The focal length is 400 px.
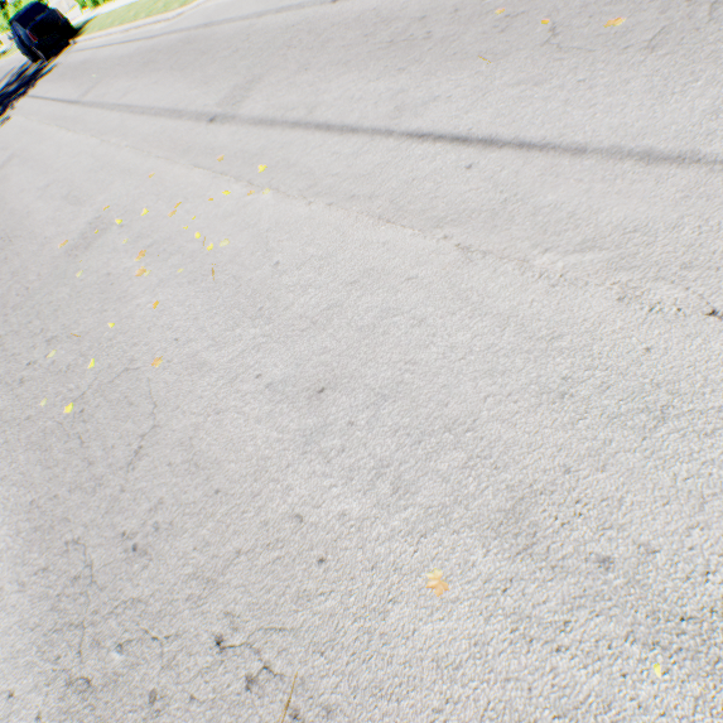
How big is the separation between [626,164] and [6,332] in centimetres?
623

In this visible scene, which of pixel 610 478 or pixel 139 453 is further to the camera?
pixel 139 453

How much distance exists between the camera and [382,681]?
156 cm

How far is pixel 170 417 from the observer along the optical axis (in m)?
2.85

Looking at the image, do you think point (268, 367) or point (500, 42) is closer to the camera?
point (268, 367)

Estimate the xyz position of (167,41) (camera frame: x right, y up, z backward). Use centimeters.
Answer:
(-463, 766, -971)

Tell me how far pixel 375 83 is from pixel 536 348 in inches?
141

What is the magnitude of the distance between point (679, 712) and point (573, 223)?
6.99 ft

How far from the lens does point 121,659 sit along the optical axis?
2.09m

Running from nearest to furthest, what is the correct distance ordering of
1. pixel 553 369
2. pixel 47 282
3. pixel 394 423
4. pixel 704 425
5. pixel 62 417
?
pixel 704 425 < pixel 553 369 < pixel 394 423 < pixel 62 417 < pixel 47 282

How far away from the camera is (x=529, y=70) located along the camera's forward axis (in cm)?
314

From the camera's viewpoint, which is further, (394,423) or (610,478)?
(394,423)

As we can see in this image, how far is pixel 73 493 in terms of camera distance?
2874 millimetres

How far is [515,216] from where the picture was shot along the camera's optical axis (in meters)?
2.45

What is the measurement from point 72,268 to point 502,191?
16.5 feet

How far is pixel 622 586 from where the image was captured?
1.40 m

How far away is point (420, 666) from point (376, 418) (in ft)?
3.49

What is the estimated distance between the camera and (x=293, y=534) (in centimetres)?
203

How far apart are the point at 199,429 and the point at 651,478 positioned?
2449mm

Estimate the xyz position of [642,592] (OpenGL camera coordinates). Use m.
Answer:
(0.97, -0.80, -1.37)

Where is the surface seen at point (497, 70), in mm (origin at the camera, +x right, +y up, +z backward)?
(1145, 2443, -3322)

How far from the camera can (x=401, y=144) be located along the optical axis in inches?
132

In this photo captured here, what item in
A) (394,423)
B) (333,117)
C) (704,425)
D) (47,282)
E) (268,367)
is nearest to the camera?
(704,425)
